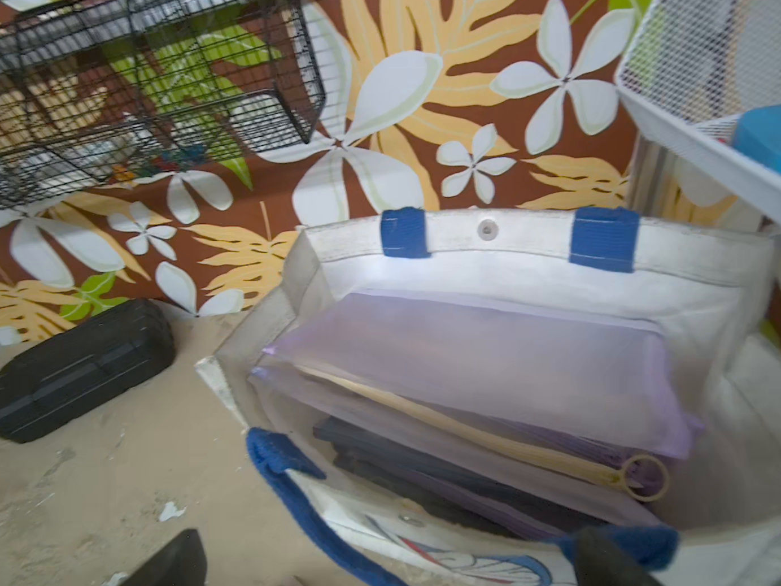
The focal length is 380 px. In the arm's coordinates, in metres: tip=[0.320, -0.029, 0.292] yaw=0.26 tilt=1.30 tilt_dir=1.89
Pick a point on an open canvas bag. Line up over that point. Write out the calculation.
Open canvas bag: pixel (521, 272)
Where the gripper would land: below the image
Gap right in the image ≈ 0.085 m
Gap up in the image ≈ 0.207 m
Image right, in the arm's axes = (cos(yaw), sin(yaw)) = (cos(0.26), sin(0.26)) = (0.966, 0.257)
Image up, in the arm's axes = (-sin(yaw), cos(yaw)) = (-0.257, 0.966)
Move = gap right × image right + gap up × image up = 0.085 × (0.966, 0.257) + 0.207 × (-0.257, 0.966) = (0.029, 0.222) m
Target = tip + move = (0.320, -0.029) + (0.029, 0.222) = (0.349, 0.193) m
Length of the move = √(0.029² + 0.222²) = 0.224 m
Already lined up (within 0.02 m)? 0.224 ≥ 0.02, so no
